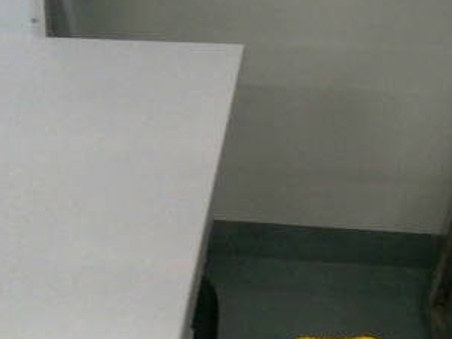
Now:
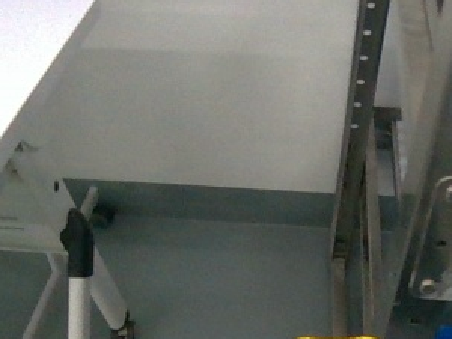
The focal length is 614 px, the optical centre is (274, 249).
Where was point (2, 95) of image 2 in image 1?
[174, 171]
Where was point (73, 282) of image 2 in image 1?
out of view
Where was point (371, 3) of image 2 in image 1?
out of view
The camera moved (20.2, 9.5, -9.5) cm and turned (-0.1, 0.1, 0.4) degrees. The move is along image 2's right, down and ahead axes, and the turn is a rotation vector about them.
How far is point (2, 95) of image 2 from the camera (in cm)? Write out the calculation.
Same point in image 1: (174, 171)
Lens distortion: small
Without the rotation = (174, 171) rotated by (0.1, -0.1, -0.4) degrees = (172, 171)
Parallax in x = 172 - 2 = 170 px
Pixels from centre = 172 - 274 = -102 px
Depth = (focal length · move right - pixels from centre · move ahead) / parallax = (614 · 20.2 - (-102) · (-9.5)) / 170 = (12402.8 - 969) / 170 = 11433.8 / 170 = 67.3 cm
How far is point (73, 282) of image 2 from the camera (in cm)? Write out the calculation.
Same point in image 1: out of view, so can't triangulate
Depth ≈ 91.7 cm
